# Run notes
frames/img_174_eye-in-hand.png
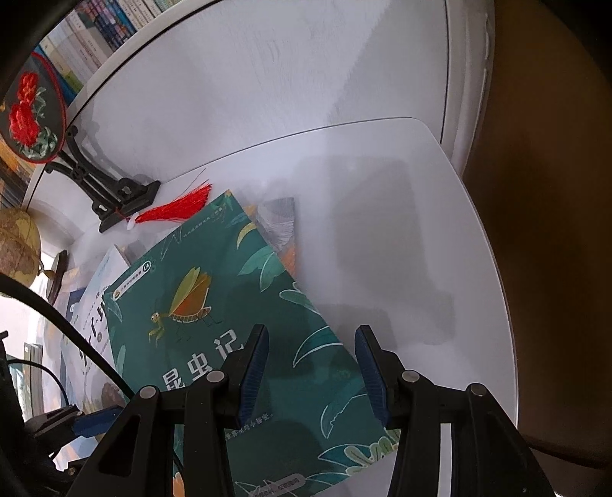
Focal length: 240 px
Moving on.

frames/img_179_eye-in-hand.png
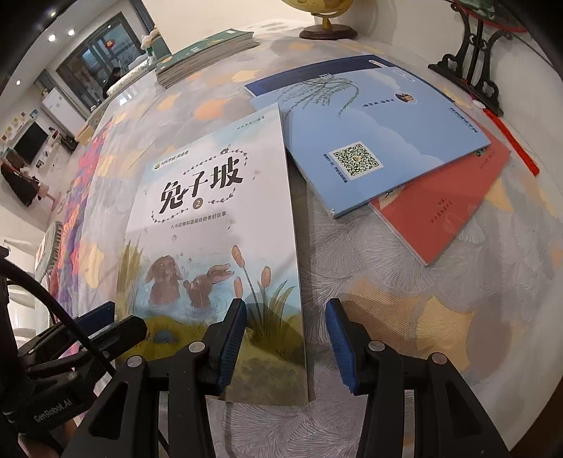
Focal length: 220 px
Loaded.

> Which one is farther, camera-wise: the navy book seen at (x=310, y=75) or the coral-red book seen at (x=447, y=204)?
navy book
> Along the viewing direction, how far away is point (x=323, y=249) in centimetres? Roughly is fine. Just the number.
13
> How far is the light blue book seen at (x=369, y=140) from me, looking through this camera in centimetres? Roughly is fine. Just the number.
13
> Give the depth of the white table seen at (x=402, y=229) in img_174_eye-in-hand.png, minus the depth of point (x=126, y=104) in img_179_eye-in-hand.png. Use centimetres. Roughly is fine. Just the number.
-21
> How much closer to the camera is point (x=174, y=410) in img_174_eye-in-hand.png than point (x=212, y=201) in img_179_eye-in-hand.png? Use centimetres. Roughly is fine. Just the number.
9
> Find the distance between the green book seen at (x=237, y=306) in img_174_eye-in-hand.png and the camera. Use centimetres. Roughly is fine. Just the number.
14
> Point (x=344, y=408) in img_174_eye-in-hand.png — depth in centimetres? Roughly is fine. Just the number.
10
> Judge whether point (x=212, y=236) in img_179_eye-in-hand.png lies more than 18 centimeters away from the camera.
no
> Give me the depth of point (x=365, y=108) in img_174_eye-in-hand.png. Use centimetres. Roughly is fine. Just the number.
19
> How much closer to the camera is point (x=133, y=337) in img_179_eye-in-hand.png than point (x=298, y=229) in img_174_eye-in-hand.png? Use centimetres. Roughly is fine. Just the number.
6
